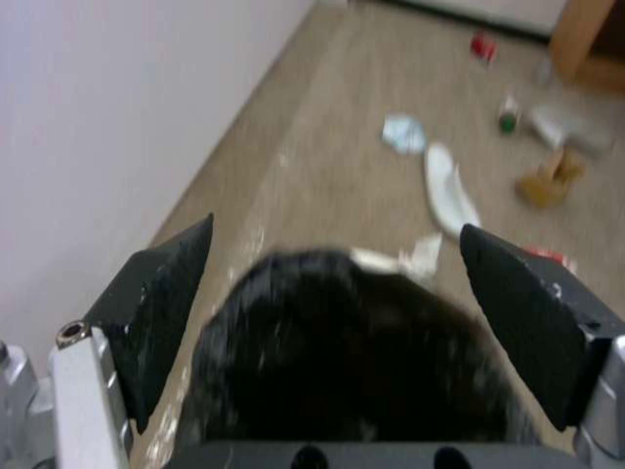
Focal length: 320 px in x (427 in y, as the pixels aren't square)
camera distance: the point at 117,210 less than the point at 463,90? Yes.
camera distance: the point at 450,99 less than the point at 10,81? No.
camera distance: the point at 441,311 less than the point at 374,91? Yes.
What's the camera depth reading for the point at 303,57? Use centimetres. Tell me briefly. Somewhere near 116.6 cm.
